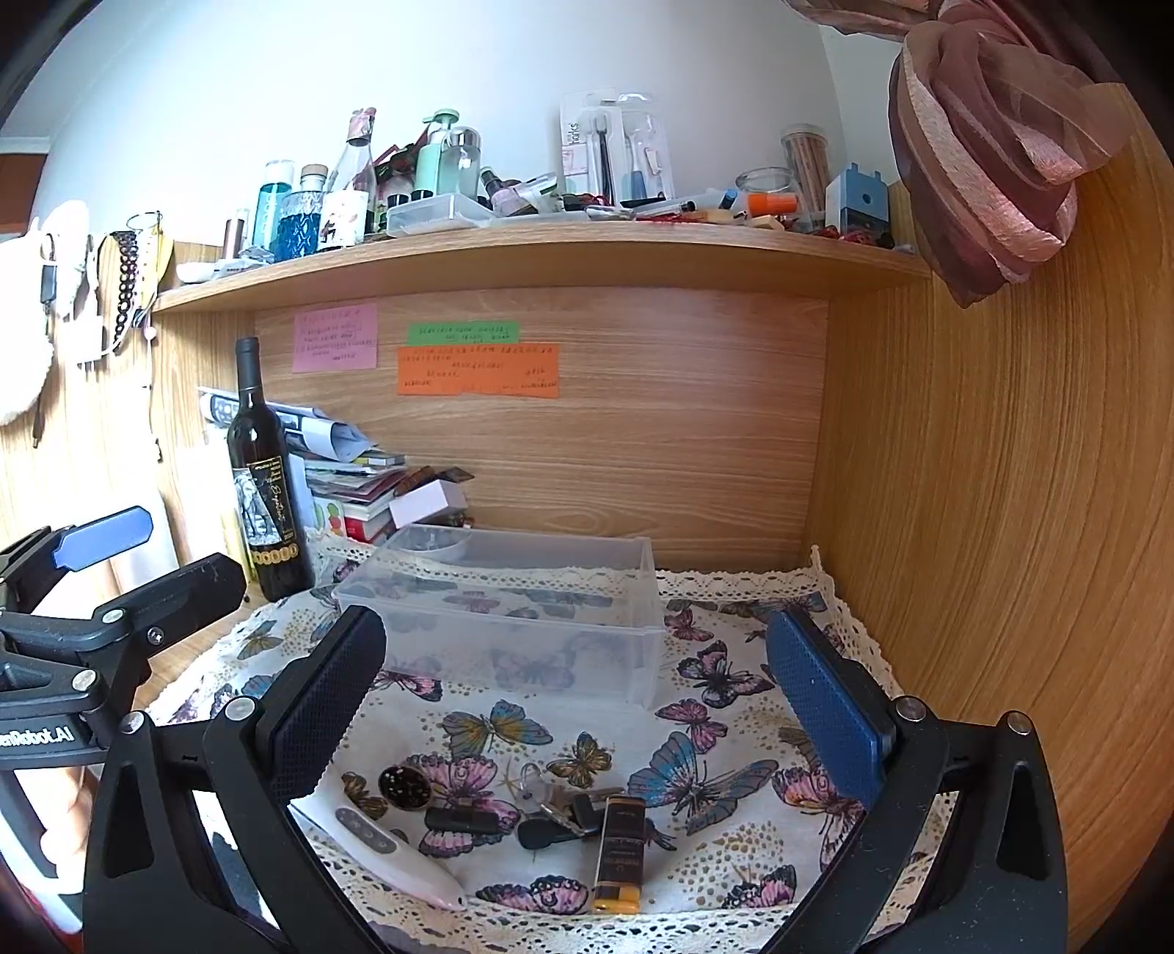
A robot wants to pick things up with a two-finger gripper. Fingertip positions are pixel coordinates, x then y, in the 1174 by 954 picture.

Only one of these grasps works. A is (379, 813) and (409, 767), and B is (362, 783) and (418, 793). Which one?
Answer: A

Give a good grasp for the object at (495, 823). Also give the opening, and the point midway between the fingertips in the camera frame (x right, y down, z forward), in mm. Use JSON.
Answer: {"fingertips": [[406, 826], [433, 768]], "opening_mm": 51, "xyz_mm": [-95, 189, 217]}

